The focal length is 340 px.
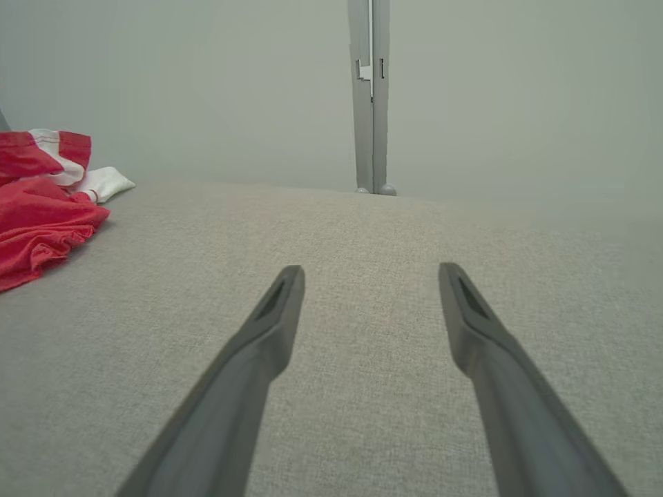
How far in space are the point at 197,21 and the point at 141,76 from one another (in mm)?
185

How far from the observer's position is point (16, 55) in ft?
2.58

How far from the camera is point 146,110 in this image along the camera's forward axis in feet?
2.58

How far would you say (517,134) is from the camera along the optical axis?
2.043 ft

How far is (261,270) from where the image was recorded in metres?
0.31

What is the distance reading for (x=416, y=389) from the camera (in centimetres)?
20.2

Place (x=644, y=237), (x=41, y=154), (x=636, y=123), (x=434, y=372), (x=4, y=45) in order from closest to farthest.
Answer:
1. (x=434, y=372)
2. (x=644, y=237)
3. (x=41, y=154)
4. (x=636, y=123)
5. (x=4, y=45)

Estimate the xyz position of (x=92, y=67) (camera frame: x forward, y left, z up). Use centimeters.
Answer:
(76.0, 52.1, 39.6)

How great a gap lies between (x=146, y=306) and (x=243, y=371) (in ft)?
0.82

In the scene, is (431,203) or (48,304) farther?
(431,203)

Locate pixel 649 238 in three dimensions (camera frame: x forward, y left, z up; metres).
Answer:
(0.296, -0.304, 0.010)

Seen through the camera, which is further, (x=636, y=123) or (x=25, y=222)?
(x=636, y=123)

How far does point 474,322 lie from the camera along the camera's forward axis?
0.259 ft

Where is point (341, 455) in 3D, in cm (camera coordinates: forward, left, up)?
(17.8, -0.5, -10.8)

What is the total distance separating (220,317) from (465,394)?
180 millimetres

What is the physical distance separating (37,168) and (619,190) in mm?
957

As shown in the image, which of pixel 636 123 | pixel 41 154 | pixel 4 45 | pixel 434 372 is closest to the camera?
pixel 434 372

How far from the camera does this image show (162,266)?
0.33 m

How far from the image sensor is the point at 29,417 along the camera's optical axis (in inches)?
8.72

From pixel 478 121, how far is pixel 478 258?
44.8 cm

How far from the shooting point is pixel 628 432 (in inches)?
6.62

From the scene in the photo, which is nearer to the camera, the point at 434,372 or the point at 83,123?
the point at 434,372

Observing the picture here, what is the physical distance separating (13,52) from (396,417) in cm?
110.6
